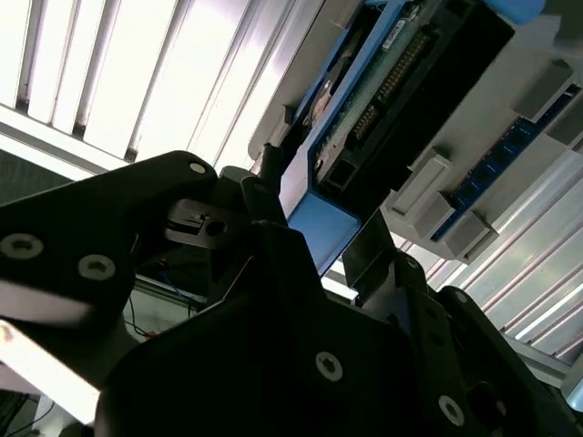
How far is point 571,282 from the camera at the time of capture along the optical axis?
0.340 metres

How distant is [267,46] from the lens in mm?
236

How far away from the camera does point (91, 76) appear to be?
0.806 feet

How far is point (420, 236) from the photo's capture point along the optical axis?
283 millimetres

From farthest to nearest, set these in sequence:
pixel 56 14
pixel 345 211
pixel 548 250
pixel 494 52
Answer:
pixel 548 250, pixel 56 14, pixel 345 211, pixel 494 52

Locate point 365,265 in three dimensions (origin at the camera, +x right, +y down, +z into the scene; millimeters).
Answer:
(26, 17, 126)

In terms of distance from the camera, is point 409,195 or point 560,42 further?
point 409,195

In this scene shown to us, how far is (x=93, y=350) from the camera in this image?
0.201ft

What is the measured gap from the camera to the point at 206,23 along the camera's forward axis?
229 millimetres

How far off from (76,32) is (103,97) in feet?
0.139

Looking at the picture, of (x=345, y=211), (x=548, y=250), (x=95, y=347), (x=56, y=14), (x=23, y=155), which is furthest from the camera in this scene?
(x=548, y=250)

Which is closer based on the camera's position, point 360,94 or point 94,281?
point 94,281

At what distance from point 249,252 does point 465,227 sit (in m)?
0.251

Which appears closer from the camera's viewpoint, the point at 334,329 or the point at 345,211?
the point at 334,329

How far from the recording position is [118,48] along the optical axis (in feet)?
0.775

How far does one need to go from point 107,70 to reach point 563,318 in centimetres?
47.0

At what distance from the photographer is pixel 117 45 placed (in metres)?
0.235

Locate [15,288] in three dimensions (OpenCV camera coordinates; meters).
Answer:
(-0.044, 0.011, 0.056)

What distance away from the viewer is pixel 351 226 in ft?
0.397

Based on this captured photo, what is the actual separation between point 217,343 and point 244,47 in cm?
21.8

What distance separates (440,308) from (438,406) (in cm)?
3.4

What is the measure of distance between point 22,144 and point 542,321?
1.642ft

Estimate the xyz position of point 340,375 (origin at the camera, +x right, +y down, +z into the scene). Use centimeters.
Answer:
(0.9, 2.8, 6.3)
